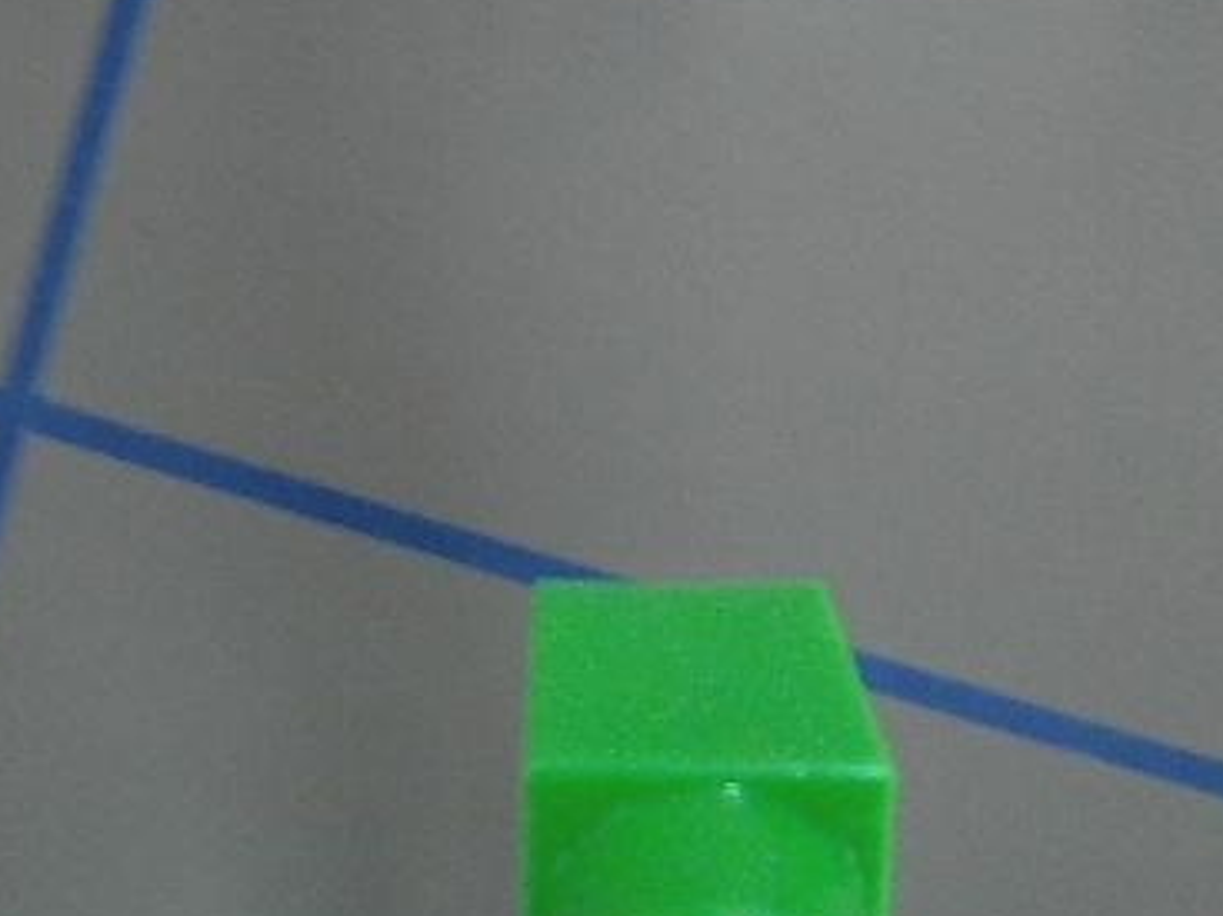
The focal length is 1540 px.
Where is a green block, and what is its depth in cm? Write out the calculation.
Pixel: (708, 777)
Opposite edges: (524, 826), (888, 826)
Size in pixels = 888 − 524 = 364 px
Real size ≈ 3.9 cm
Depth = focal length × real size ÷ size in pixels = 1540 × 3.9 ÷ 364 = 16.5 cm
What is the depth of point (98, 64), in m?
0.413
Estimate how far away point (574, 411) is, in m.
0.420
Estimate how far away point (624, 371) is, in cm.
42.0
